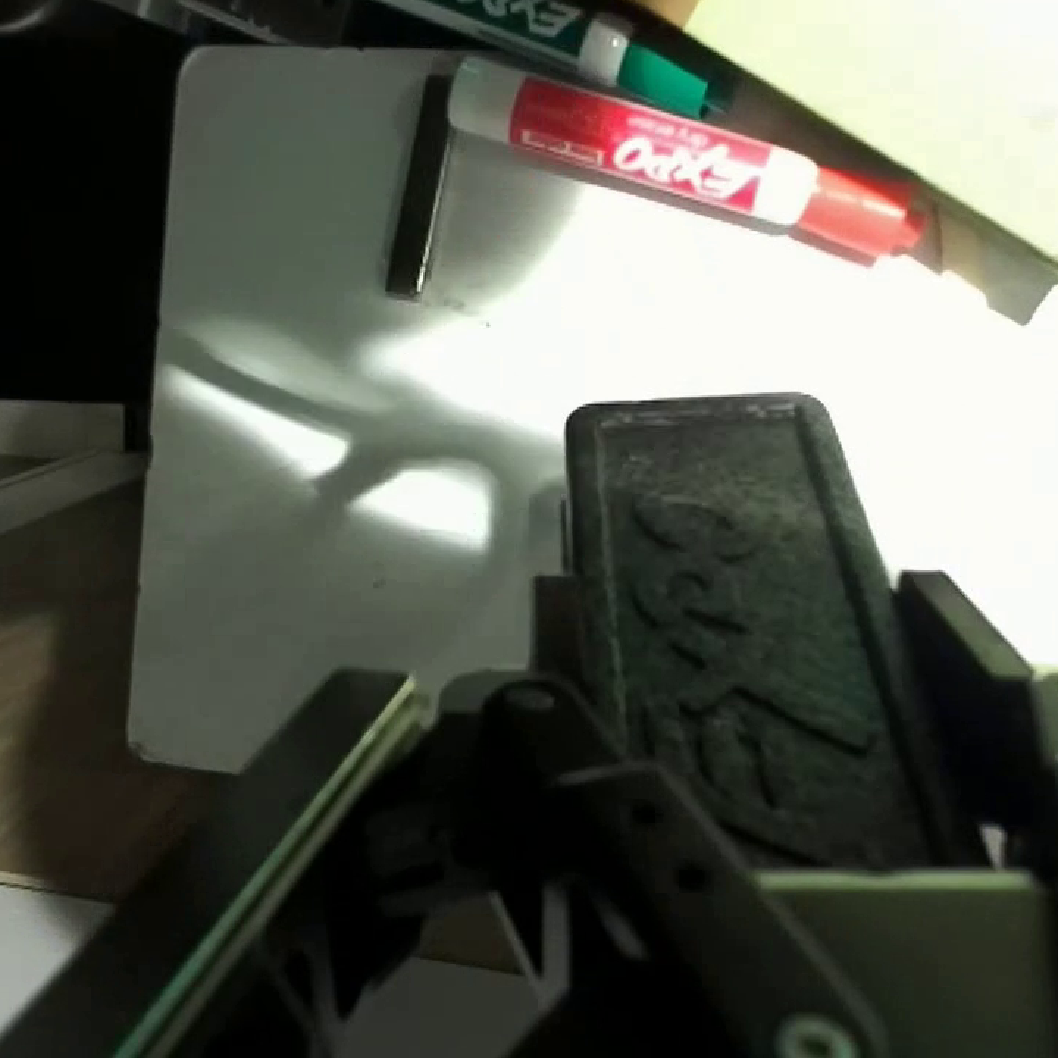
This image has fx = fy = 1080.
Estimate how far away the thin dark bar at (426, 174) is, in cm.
29.8
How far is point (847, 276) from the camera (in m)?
0.277
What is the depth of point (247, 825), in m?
0.099
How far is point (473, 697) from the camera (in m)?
0.132
